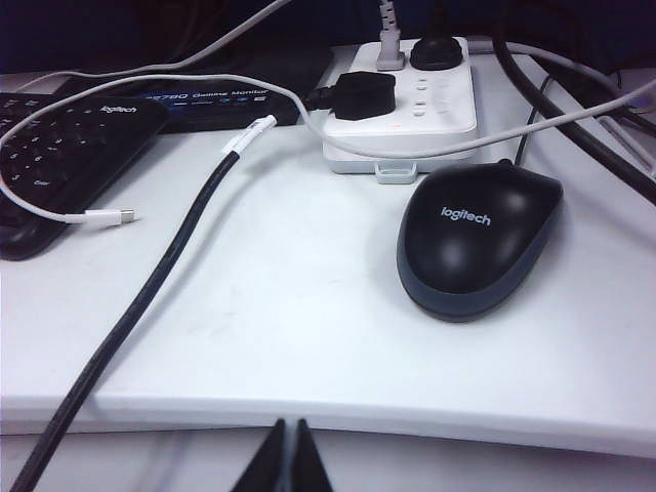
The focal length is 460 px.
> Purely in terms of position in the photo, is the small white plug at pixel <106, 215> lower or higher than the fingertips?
higher
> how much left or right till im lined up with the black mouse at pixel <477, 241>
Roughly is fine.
right 6cm
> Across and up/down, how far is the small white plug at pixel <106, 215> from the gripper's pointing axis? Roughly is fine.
left 12cm, down 4cm
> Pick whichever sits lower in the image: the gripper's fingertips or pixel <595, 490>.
pixel <595, 490>
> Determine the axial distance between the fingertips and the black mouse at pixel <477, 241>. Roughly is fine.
10cm
